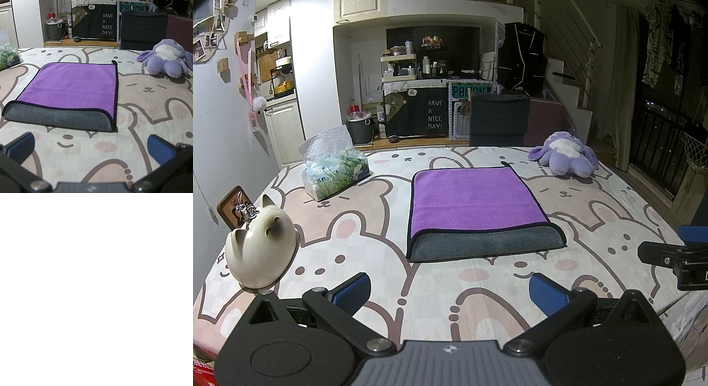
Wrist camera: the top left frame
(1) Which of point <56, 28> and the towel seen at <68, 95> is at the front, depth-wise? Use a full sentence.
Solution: Comparing how far point <56, 28> and the towel seen at <68, 95> are from the camera, the nearer is the towel seen at <68, 95>.
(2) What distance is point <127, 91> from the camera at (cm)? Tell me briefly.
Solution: The z-distance from the camera to point <127, 91> is 52.2 centimeters.
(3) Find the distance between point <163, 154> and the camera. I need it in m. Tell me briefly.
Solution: The depth of point <163, 154> is 0.107 meters.
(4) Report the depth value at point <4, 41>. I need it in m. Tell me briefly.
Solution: The distance between the lens and point <4, 41> is 0.635 meters.
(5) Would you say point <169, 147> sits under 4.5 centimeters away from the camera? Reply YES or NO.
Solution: NO.
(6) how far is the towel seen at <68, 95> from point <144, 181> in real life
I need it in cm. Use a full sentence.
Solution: The towel seen at <68, 95> lies at a distance from point <144, 181> of about 45.4 centimeters.
